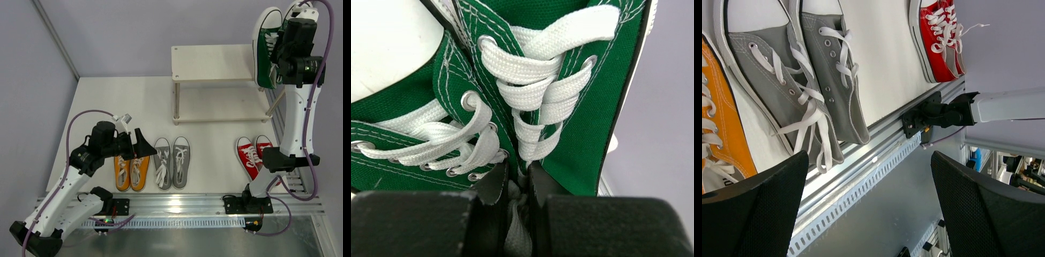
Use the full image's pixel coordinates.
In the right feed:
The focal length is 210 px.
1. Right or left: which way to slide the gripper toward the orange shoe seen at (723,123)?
Left.
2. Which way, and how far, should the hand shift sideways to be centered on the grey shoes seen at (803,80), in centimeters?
8.4 centimeters left.
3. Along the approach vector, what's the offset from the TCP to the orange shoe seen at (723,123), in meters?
0.065 meters.
